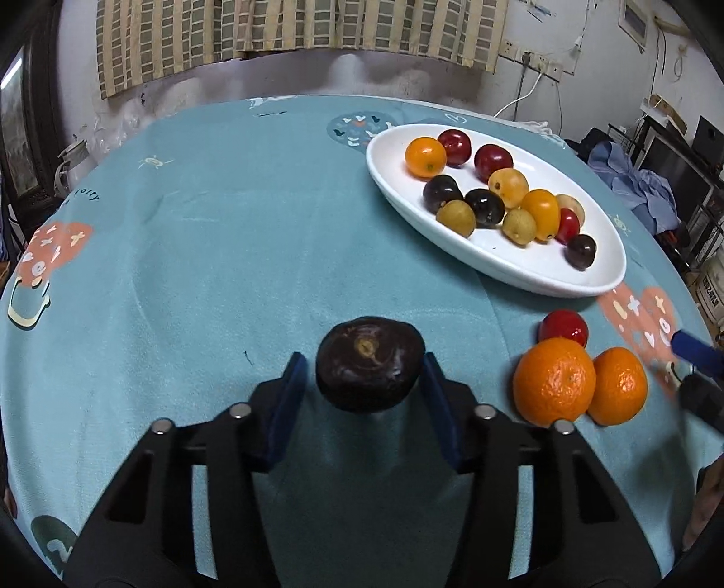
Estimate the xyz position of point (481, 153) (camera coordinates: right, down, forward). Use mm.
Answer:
(118, -132, 234)

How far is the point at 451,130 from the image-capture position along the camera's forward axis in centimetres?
24.5

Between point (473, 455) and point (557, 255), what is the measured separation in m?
0.196

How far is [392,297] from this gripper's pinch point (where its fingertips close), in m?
0.040

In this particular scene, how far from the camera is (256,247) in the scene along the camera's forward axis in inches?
6.52

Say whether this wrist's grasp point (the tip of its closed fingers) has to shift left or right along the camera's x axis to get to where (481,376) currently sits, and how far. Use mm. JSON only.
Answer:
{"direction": "right", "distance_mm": 60}

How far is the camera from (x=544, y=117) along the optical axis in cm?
85.0

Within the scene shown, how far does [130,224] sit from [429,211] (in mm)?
246

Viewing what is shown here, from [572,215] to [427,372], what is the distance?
0.655 feet

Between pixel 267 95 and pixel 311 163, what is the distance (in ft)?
2.715

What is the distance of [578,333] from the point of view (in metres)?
0.117

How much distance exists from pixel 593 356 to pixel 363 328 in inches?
6.21

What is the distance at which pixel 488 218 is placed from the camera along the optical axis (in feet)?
0.604

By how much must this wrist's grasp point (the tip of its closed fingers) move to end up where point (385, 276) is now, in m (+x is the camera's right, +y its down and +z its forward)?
(0.013, -0.041, 0.030)

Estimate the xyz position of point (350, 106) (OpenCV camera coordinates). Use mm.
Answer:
(-19, -291, 379)

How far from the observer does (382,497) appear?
87 millimetres

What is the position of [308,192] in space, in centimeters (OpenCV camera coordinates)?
(-4.3, -7.5, 20.9)

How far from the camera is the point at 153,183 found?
208 millimetres

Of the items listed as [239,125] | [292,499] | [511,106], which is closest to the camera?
[292,499]

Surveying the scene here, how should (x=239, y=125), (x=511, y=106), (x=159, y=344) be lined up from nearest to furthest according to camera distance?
(x=159, y=344), (x=239, y=125), (x=511, y=106)

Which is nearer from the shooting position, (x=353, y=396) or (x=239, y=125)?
(x=353, y=396)

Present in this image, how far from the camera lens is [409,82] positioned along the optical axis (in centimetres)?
79.3

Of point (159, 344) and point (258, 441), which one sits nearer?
point (258, 441)

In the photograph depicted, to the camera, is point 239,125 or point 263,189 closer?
point 263,189

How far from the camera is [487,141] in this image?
283 millimetres

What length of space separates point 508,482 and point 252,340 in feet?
0.395

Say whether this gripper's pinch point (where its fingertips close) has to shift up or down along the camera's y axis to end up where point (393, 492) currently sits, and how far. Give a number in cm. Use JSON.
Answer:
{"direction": "down", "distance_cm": 4.8}
